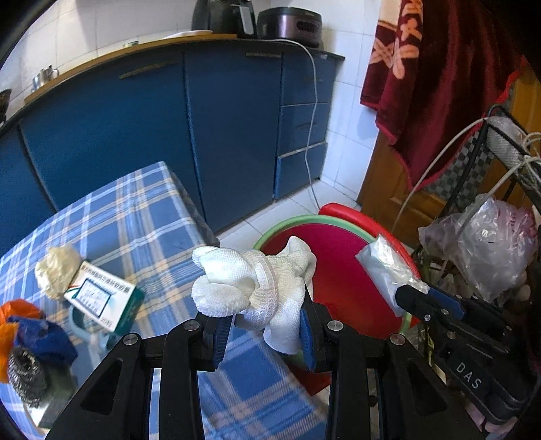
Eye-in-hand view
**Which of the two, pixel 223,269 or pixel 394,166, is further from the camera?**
Pixel 394,166, it's more distant.

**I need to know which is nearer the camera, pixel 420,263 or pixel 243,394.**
It's pixel 243,394.

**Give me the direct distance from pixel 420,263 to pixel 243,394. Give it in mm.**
It comes to 588 millimetres.

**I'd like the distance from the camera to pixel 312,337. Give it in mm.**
It's roughly 72 millimetres from the lens.

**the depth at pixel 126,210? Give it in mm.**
Around 245 millimetres.

